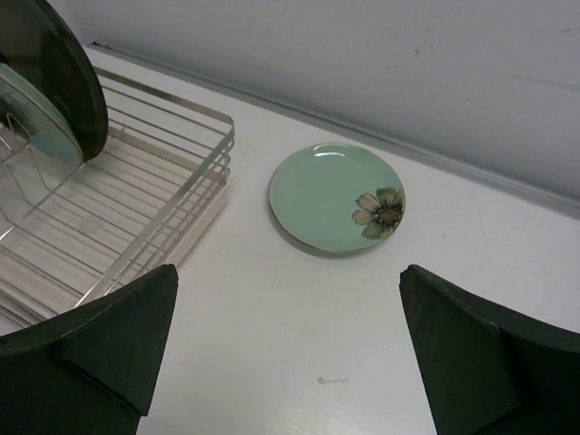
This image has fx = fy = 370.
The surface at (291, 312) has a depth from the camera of 18.0 in.
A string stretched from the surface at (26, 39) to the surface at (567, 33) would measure 25.4 in.
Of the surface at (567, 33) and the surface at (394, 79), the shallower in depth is the surface at (567, 33).
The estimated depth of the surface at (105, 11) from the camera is 30.8 in.
